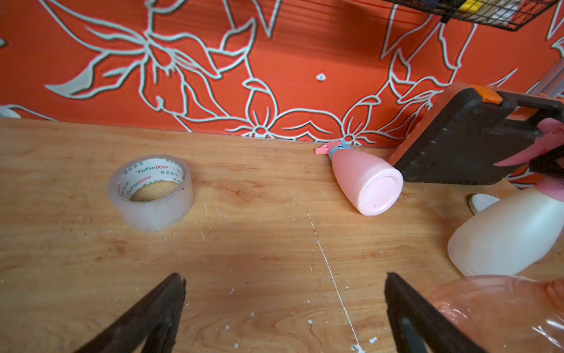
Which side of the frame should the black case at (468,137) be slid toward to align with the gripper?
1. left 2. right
1
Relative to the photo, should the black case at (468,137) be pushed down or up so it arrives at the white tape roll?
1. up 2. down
2
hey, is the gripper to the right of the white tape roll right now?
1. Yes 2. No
1
